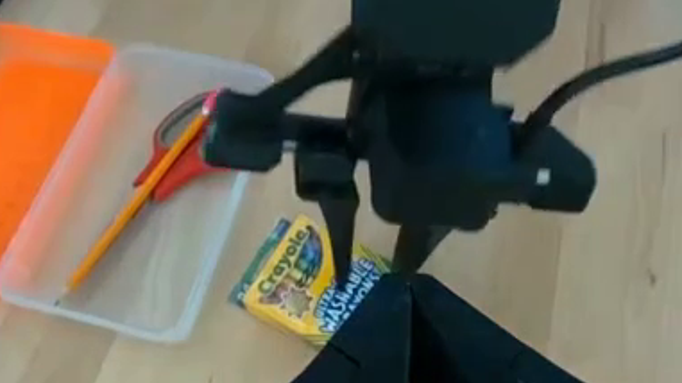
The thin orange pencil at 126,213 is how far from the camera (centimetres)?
Maybe 41.8 centimetres.

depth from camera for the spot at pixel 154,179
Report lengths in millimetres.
About 431 millimetres from the camera.

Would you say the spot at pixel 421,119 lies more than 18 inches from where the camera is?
no

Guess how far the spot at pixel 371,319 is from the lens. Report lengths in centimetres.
Depth: 8.5 centimetres.

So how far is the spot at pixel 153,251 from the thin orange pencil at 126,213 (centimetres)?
roughly 3.3 centimetres

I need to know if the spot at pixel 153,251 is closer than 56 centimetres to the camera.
yes

